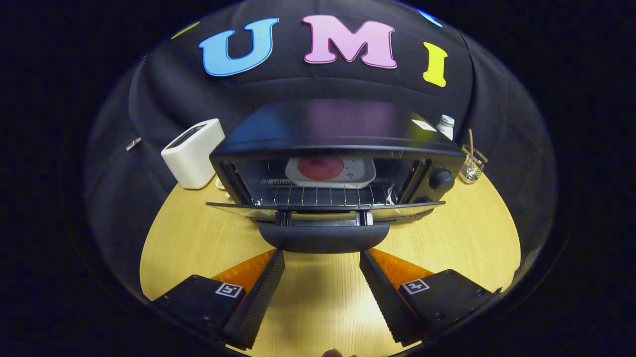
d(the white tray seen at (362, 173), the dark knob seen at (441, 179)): 133 millimetres
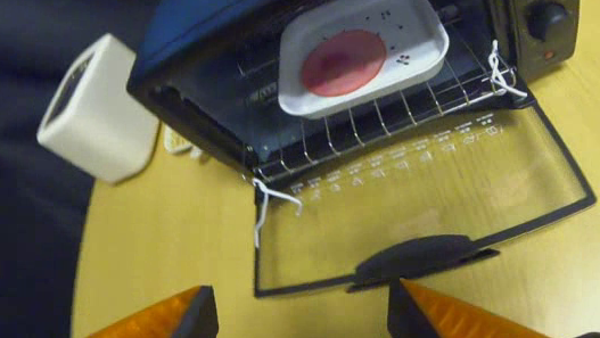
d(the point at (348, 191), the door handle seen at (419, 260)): 98 millimetres
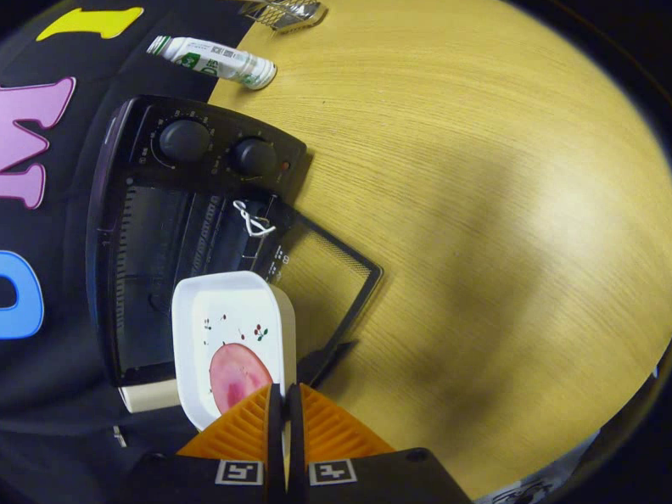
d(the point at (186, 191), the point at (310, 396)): 193 millimetres
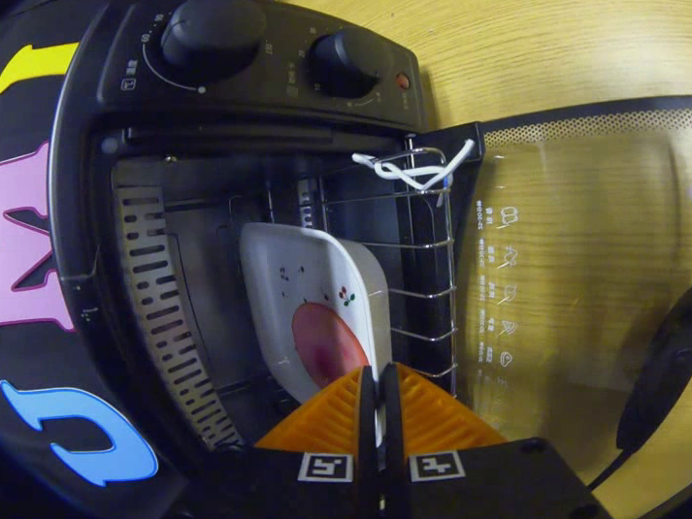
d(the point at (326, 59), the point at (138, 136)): 84 millimetres
